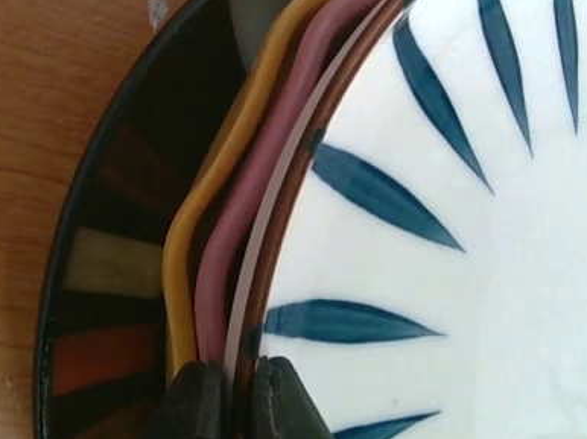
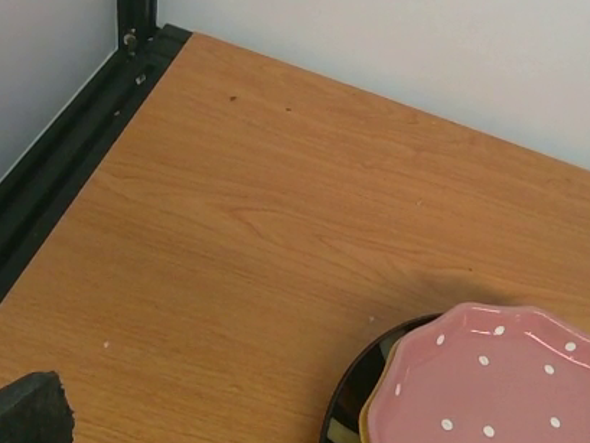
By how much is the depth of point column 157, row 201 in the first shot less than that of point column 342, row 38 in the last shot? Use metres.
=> 0.41 meters
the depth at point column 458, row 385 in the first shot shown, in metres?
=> 0.15 meters
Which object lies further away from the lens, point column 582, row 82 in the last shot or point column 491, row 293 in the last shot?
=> point column 582, row 82 in the last shot
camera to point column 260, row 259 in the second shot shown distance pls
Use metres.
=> 0.41 meters
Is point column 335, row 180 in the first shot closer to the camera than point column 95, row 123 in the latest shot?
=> yes
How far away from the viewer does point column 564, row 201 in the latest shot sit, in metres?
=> 0.52 meters
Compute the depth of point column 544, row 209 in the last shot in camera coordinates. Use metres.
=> 0.51 meters
